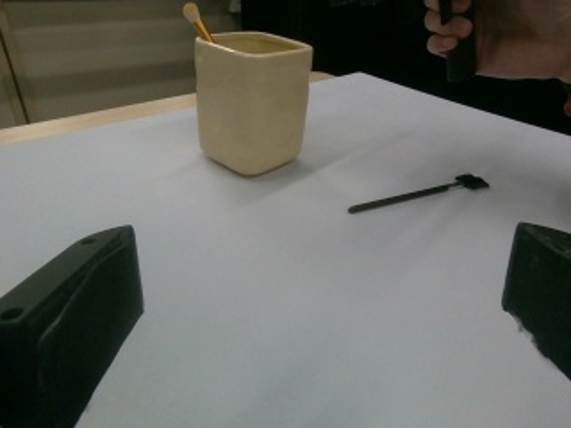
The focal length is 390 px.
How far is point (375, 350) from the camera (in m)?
0.215
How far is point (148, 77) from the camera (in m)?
1.554
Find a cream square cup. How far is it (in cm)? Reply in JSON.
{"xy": [254, 66], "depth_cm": 29.8}
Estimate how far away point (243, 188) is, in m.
0.346
